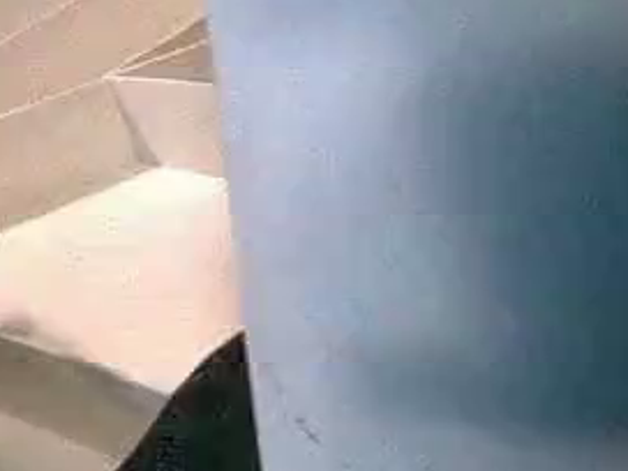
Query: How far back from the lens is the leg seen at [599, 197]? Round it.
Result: 5 centimetres.
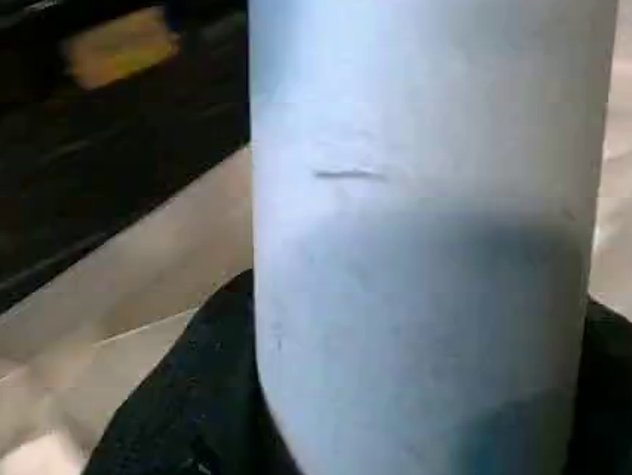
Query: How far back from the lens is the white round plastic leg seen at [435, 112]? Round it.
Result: 6 centimetres.
